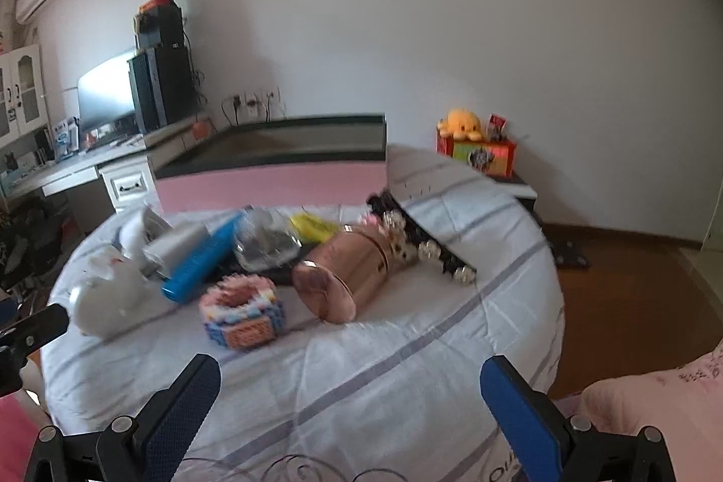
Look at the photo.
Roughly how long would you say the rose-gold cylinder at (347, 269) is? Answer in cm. 6.7 cm
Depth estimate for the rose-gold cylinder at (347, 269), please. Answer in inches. 7.0 in
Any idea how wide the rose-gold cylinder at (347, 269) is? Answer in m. 0.044 m
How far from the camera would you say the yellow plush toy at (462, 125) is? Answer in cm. 110.5 cm
